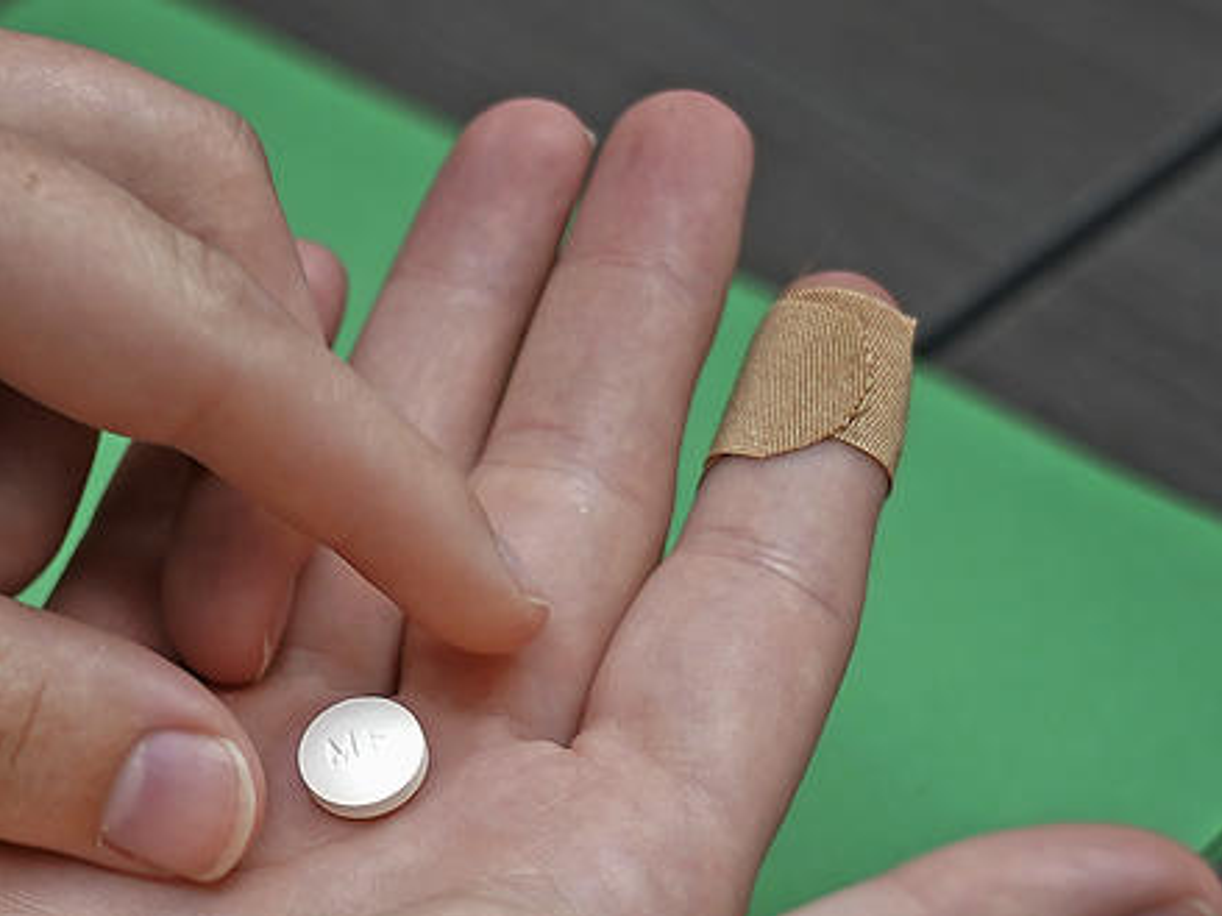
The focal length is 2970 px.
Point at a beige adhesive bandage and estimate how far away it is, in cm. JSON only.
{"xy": [822, 380], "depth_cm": 24.3}
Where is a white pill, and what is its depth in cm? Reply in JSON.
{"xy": [363, 758], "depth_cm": 22.7}
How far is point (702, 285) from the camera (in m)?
0.260
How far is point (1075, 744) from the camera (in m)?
0.271
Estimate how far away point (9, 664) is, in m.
0.210
